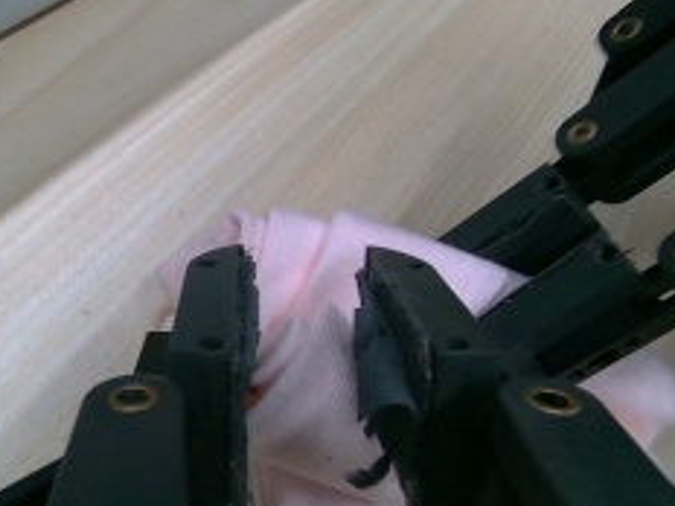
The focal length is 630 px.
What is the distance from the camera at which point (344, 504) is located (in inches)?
4.69

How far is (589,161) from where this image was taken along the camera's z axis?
0.423 ft

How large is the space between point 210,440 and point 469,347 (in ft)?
0.101

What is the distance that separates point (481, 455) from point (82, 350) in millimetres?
85

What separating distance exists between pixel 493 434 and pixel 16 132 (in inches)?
5.09

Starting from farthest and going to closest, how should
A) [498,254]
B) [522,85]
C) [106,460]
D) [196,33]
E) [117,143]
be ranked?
1. [522,85]
2. [196,33]
3. [117,143]
4. [498,254]
5. [106,460]

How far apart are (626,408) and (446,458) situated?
0.247 feet

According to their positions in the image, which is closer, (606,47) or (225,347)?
(225,347)

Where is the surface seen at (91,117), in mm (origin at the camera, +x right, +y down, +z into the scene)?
(-62, -34, 154)

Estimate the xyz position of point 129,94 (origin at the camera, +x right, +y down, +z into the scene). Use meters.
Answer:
(-0.055, -0.042, 0.161)

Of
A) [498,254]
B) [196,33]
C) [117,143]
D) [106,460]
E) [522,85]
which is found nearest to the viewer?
[106,460]

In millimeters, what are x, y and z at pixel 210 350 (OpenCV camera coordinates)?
(-15, 11, 70)

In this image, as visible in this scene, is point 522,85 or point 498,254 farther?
point 522,85

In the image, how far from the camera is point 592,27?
9.53 inches

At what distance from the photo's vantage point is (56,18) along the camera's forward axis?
16.6 cm

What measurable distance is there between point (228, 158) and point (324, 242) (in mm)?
64

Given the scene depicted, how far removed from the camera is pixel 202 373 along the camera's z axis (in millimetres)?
68

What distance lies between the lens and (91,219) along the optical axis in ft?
0.457

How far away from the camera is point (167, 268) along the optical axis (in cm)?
13.3

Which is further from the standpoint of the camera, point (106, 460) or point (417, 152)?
point (417, 152)

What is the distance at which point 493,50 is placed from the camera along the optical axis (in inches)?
8.56

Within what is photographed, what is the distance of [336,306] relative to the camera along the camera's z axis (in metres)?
0.098

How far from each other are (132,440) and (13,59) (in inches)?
5.34
